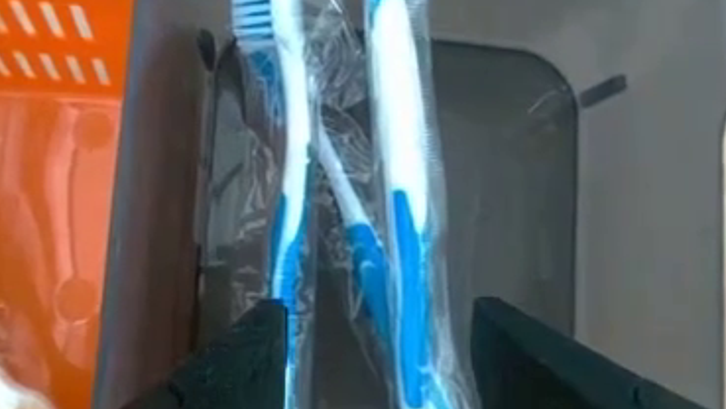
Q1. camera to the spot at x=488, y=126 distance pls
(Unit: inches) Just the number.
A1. 8.2

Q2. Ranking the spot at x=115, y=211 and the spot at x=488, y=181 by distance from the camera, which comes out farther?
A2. spot at x=488, y=181

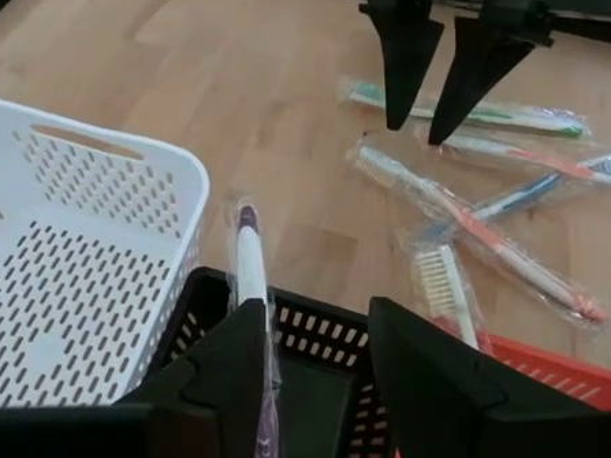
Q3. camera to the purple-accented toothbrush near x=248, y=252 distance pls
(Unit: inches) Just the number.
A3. 8.0

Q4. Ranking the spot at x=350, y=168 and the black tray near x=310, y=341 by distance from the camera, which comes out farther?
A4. spot at x=350, y=168

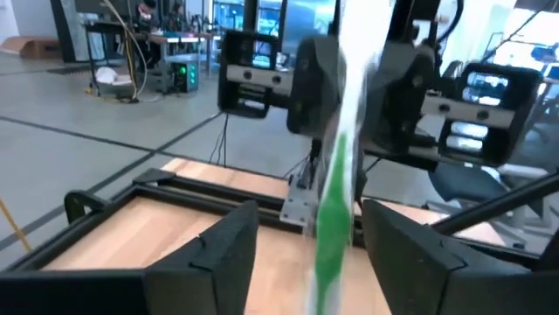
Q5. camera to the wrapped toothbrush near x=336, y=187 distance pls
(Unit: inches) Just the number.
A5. 3.3

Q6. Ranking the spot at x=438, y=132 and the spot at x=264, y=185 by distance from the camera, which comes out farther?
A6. spot at x=264, y=185

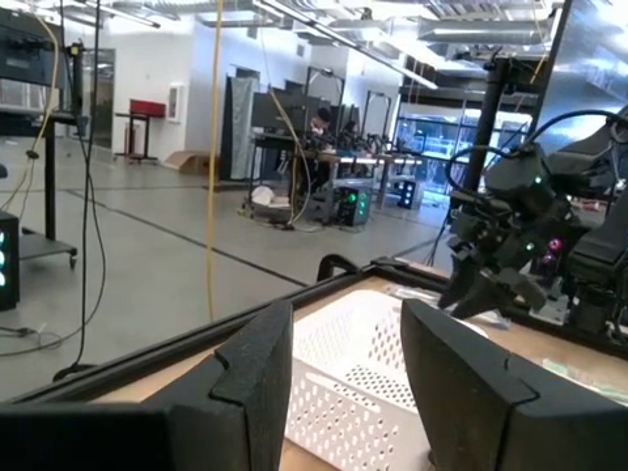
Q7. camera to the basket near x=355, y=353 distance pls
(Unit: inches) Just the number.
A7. 19.2

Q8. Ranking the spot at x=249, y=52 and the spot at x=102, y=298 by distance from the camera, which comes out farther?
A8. spot at x=249, y=52

